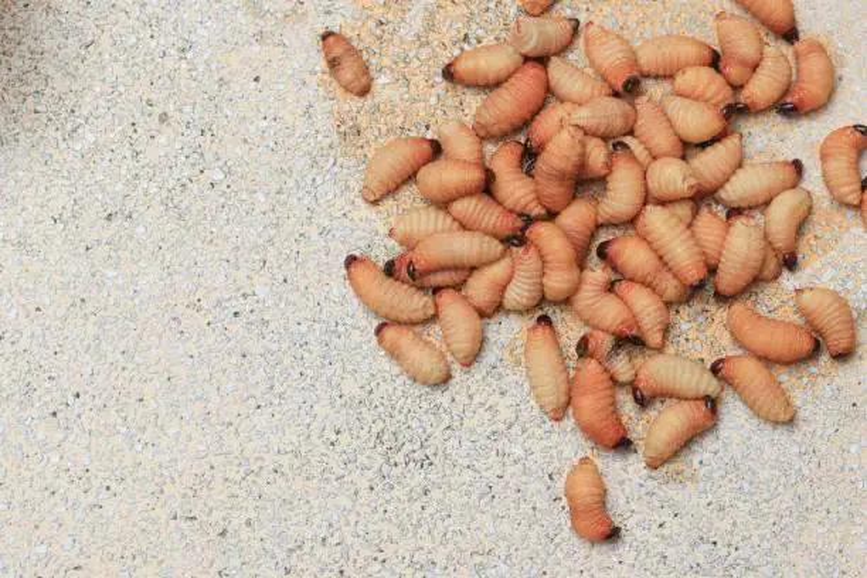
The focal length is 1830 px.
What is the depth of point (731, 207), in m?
0.711
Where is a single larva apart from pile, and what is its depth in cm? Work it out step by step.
Location: (547, 369)
Edges: (537, 318), (556, 420)
Span in the image = √((556 − 537)² + (420 − 318)²) = 104 px
Physical span ≈ 3.9 cm
Distance = focal length × physical span ÷ span in the image = 1830 × 3.9 ÷ 104 = 68.6 cm
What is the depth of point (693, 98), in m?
0.715
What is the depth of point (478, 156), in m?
0.711
